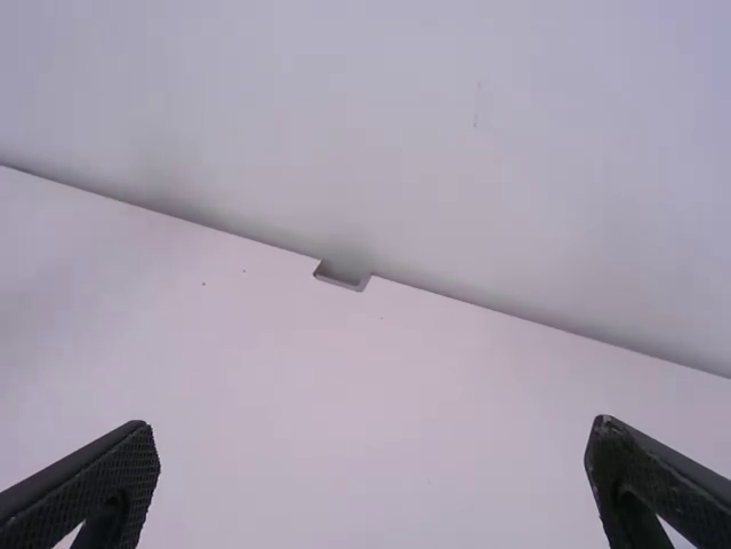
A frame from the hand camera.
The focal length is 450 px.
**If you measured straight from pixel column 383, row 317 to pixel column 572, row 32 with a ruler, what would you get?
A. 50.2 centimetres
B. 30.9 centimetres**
B. 30.9 centimetres

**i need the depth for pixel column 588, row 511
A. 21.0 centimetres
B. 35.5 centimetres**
B. 35.5 centimetres

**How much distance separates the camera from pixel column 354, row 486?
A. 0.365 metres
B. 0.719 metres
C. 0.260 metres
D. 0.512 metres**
A. 0.365 metres

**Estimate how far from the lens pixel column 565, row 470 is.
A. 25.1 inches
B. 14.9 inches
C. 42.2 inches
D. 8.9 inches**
B. 14.9 inches

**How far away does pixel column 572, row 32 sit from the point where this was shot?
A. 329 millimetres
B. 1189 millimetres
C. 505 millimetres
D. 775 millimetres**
A. 329 millimetres

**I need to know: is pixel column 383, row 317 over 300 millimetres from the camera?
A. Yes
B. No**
A. Yes

